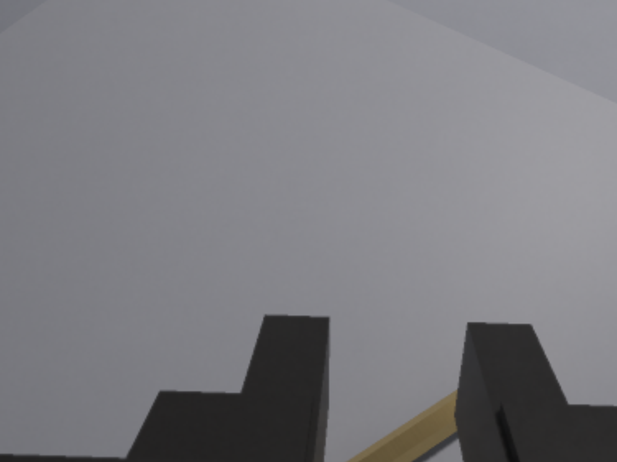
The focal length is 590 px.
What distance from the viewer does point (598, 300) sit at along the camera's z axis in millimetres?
159

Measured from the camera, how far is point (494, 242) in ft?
0.562

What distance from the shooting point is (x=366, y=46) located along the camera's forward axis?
219 millimetres

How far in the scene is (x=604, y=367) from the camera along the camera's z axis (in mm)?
148

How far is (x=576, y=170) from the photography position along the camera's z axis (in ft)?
0.603

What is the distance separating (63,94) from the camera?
0.213 metres

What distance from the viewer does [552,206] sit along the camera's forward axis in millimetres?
177
